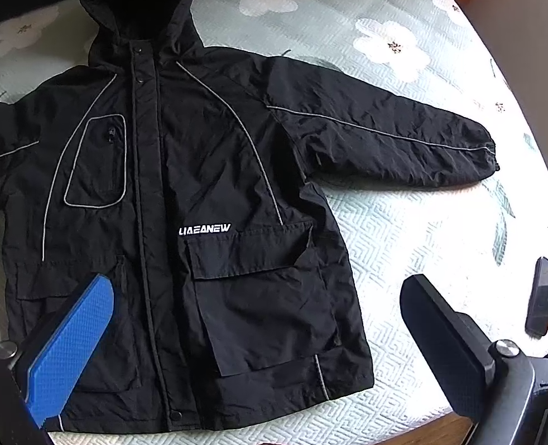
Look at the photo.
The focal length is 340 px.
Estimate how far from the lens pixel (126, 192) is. approximately 0.490 m
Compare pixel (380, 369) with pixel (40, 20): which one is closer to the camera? pixel (380, 369)
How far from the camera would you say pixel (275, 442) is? approximately 0.439 m
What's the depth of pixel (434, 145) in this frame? approximately 0.596 m
